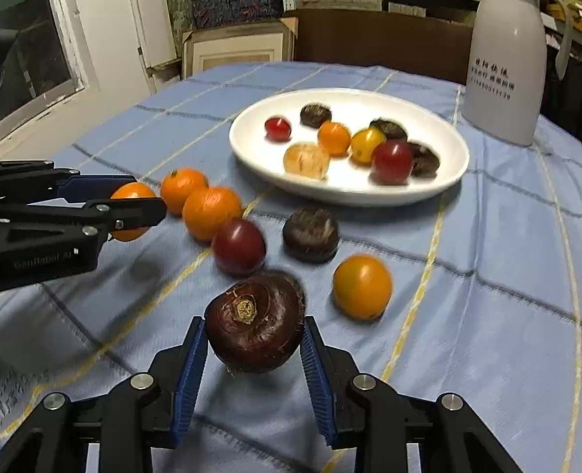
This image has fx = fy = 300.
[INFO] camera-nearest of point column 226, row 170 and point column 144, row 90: point column 226, row 170
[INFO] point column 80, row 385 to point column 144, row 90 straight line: 1554 millimetres
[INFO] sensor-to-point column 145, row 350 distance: 163 millimetres
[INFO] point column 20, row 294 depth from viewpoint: 192 millimetres
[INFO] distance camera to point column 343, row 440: 61 millimetres
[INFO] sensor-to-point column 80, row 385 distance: 139 millimetres
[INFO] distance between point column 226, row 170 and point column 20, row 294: 251 millimetres
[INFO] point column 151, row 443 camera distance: 56 millimetres
